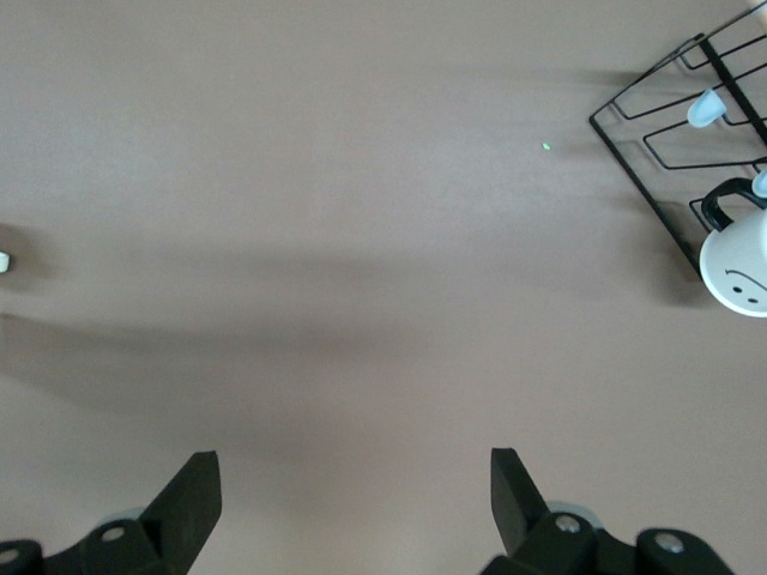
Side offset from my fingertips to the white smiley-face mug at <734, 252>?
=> 30.8 cm right
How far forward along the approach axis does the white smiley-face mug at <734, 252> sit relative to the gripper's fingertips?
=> About 23.3 cm
